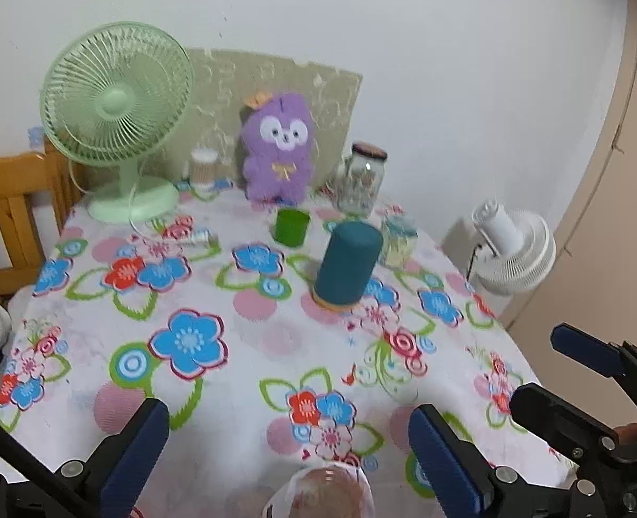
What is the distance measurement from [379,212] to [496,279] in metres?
0.420

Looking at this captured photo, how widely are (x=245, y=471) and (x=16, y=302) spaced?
60.2 cm

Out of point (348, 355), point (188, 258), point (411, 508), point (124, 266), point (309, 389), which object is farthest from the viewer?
point (188, 258)

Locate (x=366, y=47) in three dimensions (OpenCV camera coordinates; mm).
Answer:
(113, -459, 583)

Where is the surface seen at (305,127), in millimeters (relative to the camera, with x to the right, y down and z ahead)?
(-20, -259, 598)

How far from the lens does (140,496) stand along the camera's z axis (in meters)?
0.173

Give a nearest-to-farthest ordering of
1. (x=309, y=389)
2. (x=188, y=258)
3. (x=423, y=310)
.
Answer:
1. (x=309, y=389)
2. (x=188, y=258)
3. (x=423, y=310)

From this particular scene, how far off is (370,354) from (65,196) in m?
0.631

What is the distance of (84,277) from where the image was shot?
346 millimetres

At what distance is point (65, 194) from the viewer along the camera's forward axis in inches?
19.50

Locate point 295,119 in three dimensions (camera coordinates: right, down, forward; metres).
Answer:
(-0.038, -0.272, 0.588)

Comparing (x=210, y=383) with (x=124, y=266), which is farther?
(x=124, y=266)

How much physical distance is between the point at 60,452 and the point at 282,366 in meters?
0.240

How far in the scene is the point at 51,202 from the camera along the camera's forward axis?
512mm

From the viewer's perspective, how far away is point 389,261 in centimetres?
52.2

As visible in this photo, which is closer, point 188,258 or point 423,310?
point 188,258

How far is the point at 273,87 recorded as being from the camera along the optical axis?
0.585 meters

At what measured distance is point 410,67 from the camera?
635 millimetres

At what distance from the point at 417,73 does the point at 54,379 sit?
857 millimetres

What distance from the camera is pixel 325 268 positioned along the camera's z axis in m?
0.389

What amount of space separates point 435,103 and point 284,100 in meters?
0.384

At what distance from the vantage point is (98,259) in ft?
1.254

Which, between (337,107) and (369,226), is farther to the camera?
(337,107)
